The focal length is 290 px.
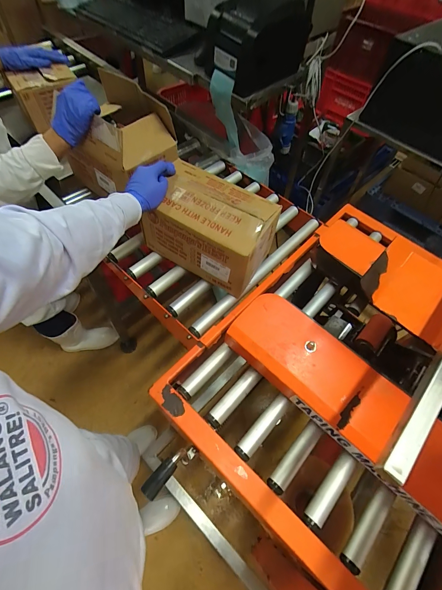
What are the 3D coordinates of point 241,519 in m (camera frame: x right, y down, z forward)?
(0.079, 0.865, 1.116)

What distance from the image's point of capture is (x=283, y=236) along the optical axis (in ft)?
2.743

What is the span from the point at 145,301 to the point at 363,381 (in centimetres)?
48.1

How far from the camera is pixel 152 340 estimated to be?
1479 mm

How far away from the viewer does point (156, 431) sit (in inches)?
48.65

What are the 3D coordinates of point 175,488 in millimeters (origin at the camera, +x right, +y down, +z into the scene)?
(-154, 654, 981)

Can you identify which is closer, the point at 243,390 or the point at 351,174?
the point at 243,390

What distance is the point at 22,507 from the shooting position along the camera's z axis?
0.592 ft

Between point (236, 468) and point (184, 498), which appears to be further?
point (184, 498)

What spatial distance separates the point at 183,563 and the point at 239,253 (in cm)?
117.1

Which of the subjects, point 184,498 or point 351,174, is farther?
point 351,174

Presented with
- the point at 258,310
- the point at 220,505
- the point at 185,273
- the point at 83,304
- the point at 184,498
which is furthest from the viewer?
the point at 83,304

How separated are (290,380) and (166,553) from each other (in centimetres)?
99.7

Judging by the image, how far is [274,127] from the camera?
1285 mm

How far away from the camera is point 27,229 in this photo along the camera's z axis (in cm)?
31.3

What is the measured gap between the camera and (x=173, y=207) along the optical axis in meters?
0.598

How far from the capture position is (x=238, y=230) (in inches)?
22.06

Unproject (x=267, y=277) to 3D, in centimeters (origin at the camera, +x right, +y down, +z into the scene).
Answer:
(11.5, -4.3, 72.1)

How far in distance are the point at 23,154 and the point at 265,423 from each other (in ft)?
2.395

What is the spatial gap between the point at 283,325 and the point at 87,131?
1.971 ft

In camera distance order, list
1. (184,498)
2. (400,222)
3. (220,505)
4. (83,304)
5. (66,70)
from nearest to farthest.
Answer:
1. (66,70)
2. (184,498)
3. (220,505)
4. (83,304)
5. (400,222)

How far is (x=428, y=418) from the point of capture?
276 millimetres

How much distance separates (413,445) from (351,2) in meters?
1.622
